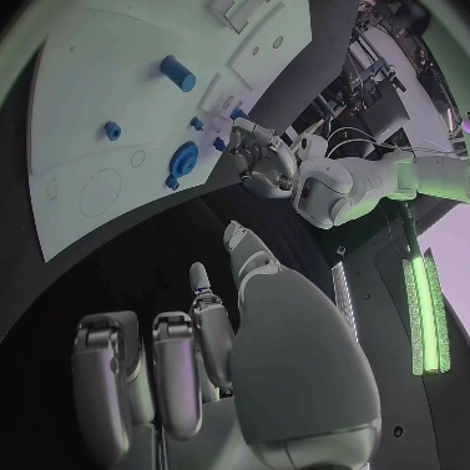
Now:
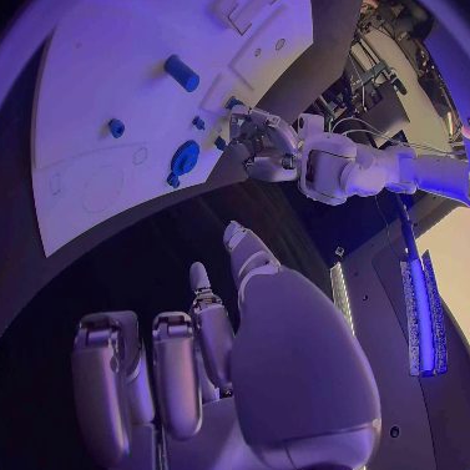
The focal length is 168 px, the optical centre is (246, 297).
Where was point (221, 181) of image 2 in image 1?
[220, 182]
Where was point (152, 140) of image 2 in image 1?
[150, 142]
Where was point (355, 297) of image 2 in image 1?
[358, 296]
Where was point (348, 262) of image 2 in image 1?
[350, 261]
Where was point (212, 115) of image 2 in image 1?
[210, 115]
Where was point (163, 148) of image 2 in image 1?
[162, 150]
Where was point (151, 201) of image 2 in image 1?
[150, 204]
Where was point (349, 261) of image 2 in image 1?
[351, 260]
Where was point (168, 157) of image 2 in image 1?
[167, 159]
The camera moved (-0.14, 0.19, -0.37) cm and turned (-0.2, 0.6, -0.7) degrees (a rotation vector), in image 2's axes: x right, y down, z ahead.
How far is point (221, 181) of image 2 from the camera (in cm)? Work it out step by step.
In image 1: (220, 182)
Lens distortion: too large to triangulate
Depth ~ 53.1 cm
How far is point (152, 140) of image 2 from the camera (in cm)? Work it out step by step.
In image 1: (150, 142)
Lens distortion: too large to triangulate
Depth ~ 16.8 cm
